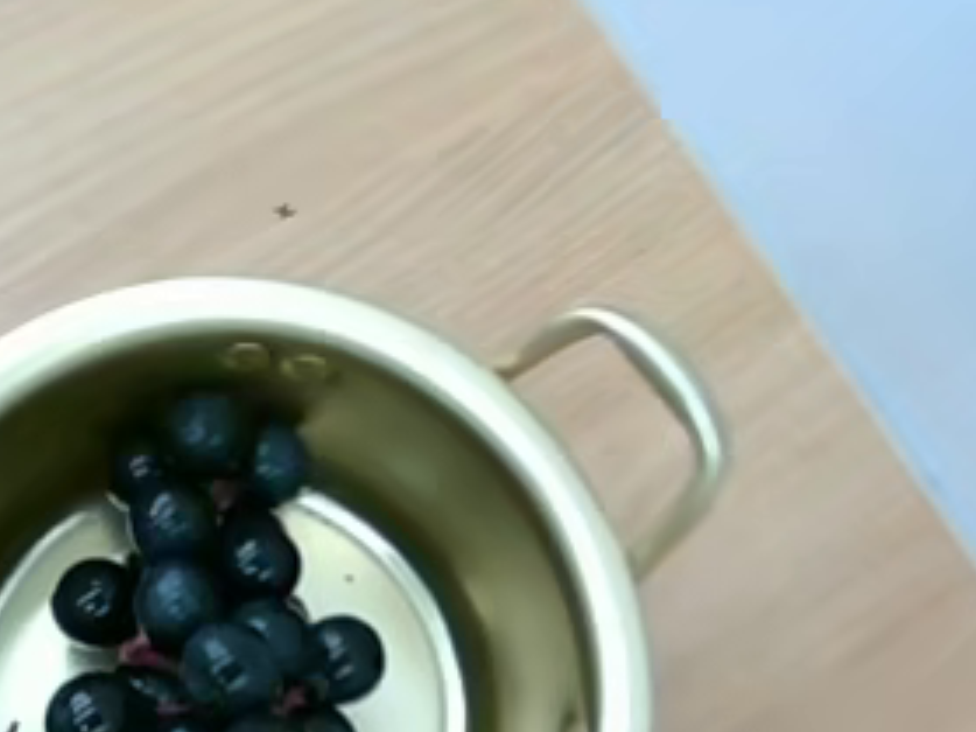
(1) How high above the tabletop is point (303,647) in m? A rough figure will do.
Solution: 0.05 m
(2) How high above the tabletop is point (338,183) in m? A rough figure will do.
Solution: 0.00 m
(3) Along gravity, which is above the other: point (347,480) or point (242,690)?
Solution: Point (242,690)
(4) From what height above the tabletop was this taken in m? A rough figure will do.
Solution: 0.33 m
